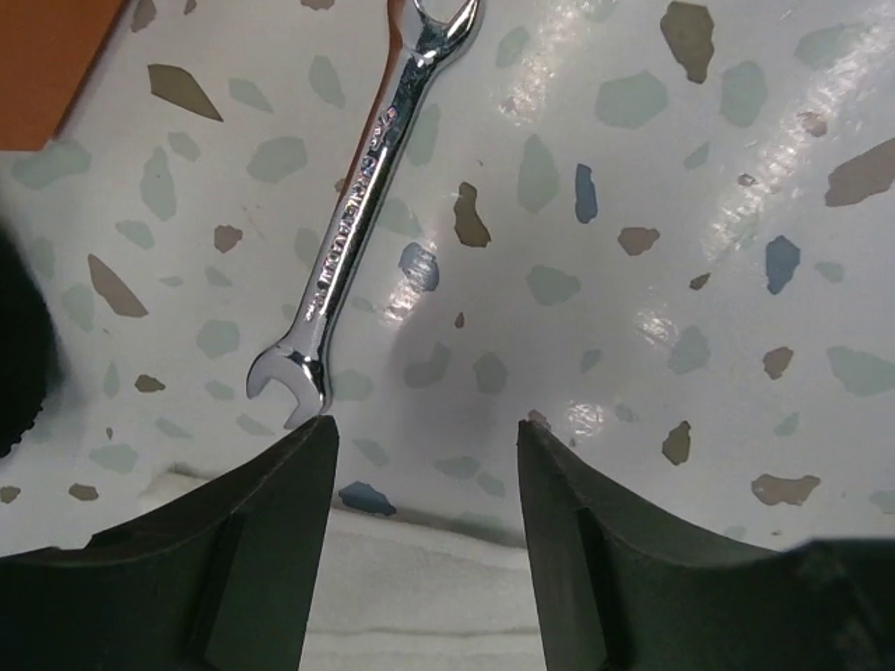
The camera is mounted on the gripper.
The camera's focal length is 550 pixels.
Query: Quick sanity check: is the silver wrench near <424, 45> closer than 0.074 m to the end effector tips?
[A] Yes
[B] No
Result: [B] No
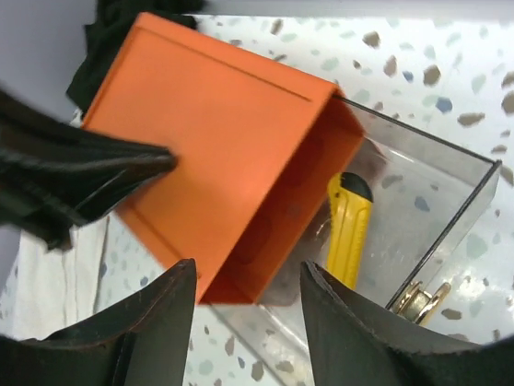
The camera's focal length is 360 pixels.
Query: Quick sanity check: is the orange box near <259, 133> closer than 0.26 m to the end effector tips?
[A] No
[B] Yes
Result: [B] Yes
